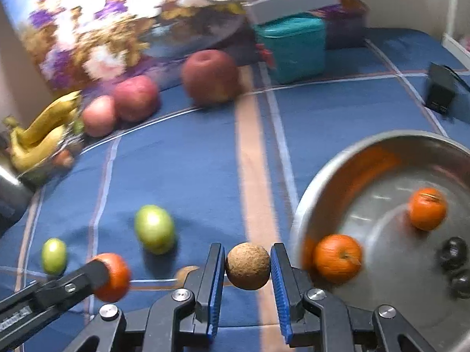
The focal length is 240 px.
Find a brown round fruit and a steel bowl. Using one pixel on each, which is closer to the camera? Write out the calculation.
Brown round fruit: at (249, 259), depth ≈ 11.6 cm
Steel bowl: at (358, 197), depth ≈ 19.3 cm
Depths: 11.6 < 19.3
Answer: brown round fruit
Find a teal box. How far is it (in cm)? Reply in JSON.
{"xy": [292, 43], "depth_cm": 24.4}
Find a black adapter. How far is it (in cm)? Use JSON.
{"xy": [438, 104], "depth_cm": 20.7}
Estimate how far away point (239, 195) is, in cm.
22.4
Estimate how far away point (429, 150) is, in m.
0.17
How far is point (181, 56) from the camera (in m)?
0.33
